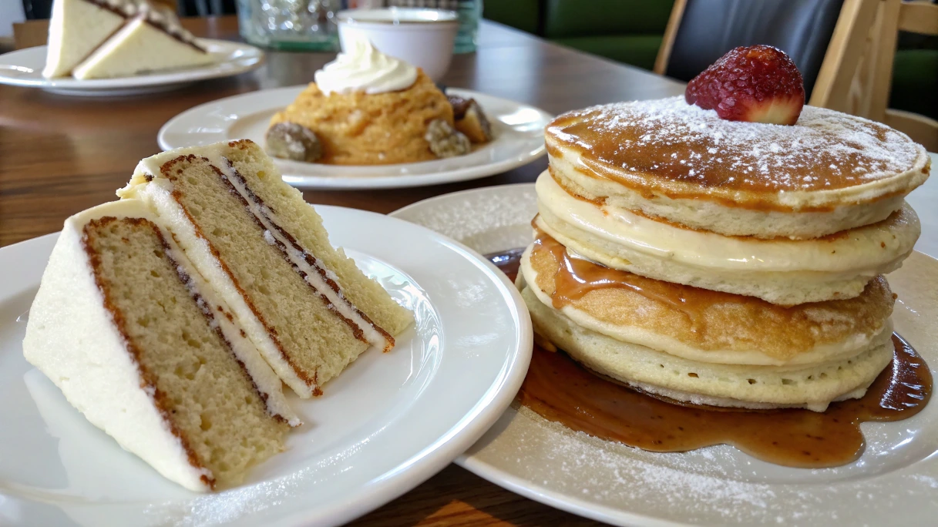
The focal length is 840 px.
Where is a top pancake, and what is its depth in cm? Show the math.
Position in the image: (740, 156)
Edges: (546, 136), (926, 169)
Apparent size = sqrt((926 - 546)^2 + (169 - 136)^2) = 381 px
Actual size ≈ 11.8 cm
Distance = focal length * actual size / apparent size = 840 * 11.8 / 381 = 26.0 cm
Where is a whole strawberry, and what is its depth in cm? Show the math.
Position in the image: (751, 86)
Edges: (687, 85), (804, 88)
Apparent size = sqrt((804 - 687)^2 + (88 - 85)^2) = 117 px
Actual size ≈ 3.9 cm
Distance = focal length * actual size / apparent size = 840 * 3.9 / 117 = 28.0 cm
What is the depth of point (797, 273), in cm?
24.9
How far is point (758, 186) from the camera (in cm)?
23.9
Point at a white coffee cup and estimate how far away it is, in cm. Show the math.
Position in the image: (405, 35)
Edges: (336, 20), (452, 45)
Apparent size = sqrt((452 - 336)^2 + (45 - 20)^2) = 119 px
Actual size ≈ 7.9 cm
Distance = focal length * actual size / apparent size = 840 * 7.9 / 119 = 55.8 cm
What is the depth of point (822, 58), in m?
0.576
